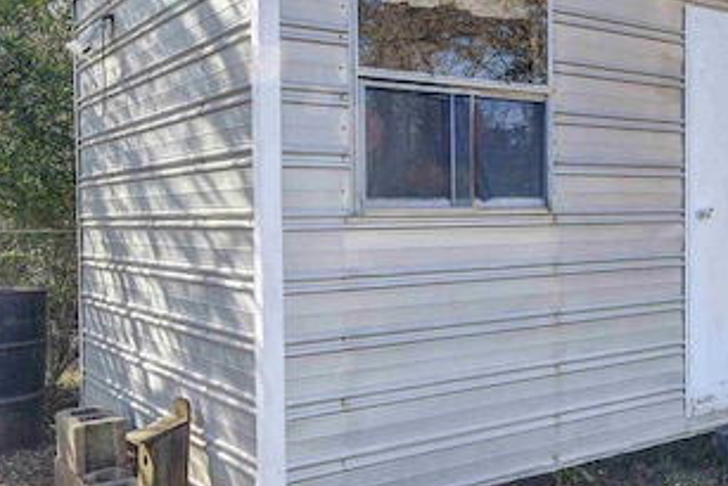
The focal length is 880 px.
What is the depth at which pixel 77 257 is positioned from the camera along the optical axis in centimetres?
611

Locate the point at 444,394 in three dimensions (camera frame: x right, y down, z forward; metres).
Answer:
(0.34, 0.62, 3.59)

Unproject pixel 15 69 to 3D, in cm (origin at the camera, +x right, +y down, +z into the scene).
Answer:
(-226, -115, 624)

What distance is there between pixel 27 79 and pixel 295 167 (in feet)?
12.0

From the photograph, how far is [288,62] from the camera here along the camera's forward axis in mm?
3246

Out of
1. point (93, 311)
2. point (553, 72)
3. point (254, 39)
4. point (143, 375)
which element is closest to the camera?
point (254, 39)

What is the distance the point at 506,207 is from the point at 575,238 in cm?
42

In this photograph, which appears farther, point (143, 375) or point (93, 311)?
point (93, 311)

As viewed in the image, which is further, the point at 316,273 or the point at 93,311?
the point at 93,311

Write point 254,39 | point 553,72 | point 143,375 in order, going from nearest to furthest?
point 254,39 → point 553,72 → point 143,375

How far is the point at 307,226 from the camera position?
328 centimetres

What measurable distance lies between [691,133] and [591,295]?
1070 mm

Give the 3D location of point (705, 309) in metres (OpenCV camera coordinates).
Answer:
(1.79, 0.35, 4.39)

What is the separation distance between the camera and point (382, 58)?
343cm

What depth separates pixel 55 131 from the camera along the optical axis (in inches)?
248

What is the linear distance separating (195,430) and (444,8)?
2026mm

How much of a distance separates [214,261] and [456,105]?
3.81 feet

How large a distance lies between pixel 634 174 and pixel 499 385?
4.13 feet

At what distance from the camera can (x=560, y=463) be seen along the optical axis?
388 centimetres

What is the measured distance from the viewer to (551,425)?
3872mm

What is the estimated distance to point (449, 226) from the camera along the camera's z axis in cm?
359

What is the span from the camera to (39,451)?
530cm

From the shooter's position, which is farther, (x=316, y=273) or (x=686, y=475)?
(x=686, y=475)
